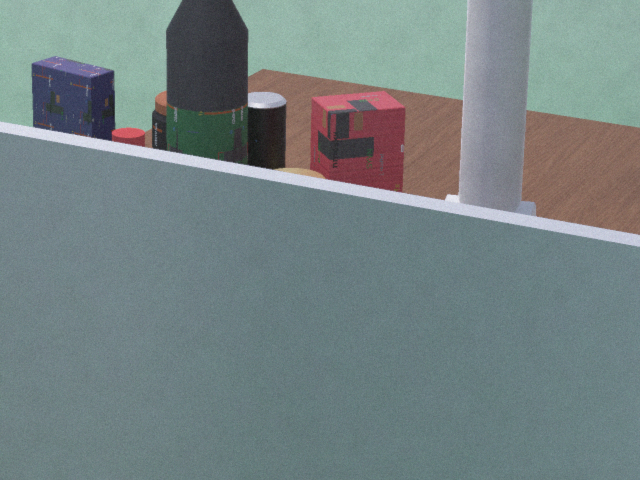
Q1. How far is pixel (269, 138) from me, looking through this camera in metres? Reply in plain English.
A1. Its depth is about 2.31 m.

Q2. hey which is further back, pixel (86, 196) or pixel (336, 179)
Reply in plain English.
A2. My answer is pixel (336, 179).

Q3. For my depth test, please say which of pixel (34, 3) and pixel (374, 124) is the farther object. Reply in plain English.
A3. It would be pixel (34, 3).

Q4. how far is pixel (336, 179) from pixel (348, 143) in real life
Use metres. Reply in plain English.
A4. roughly 0.04 m

Q5. Estimate depth: pixel (348, 143). Use metres. Reply in plain English.
A5. 2.17 m from the camera.

